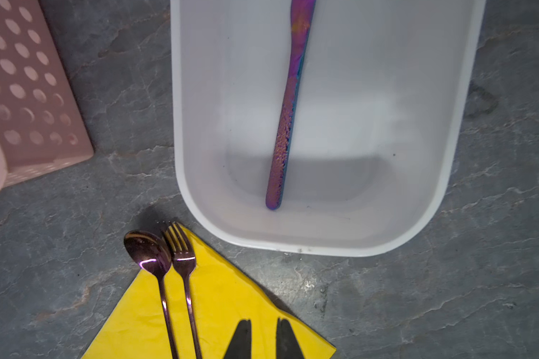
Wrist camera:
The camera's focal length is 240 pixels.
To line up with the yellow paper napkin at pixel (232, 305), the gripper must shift left.
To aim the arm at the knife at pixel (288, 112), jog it 2 centimeters right and 6 centimeters up.
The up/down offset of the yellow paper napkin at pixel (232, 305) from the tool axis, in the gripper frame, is 11 centimeters down.
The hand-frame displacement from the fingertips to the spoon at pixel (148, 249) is 10 centimeters left, 5 centimeters down and 11 centimeters forward.
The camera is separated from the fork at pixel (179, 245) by 23 centimeters.
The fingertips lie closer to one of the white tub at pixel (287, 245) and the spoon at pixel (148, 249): the white tub.
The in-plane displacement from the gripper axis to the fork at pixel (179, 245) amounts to 8 centimeters left and 5 centimeters down.
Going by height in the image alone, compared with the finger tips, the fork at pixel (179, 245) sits higher.
